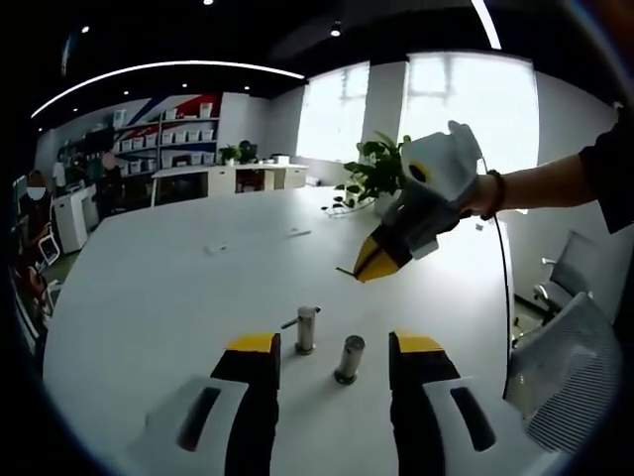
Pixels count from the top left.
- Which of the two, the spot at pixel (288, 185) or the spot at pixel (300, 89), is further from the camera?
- the spot at pixel (300, 89)
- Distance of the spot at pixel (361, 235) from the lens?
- ~63 centimeters
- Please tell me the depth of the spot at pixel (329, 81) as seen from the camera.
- ~320 centimeters
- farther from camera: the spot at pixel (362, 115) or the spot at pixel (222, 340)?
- the spot at pixel (362, 115)
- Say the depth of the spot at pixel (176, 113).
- ~319 centimeters
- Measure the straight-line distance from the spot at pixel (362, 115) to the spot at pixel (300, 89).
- ~201 centimeters
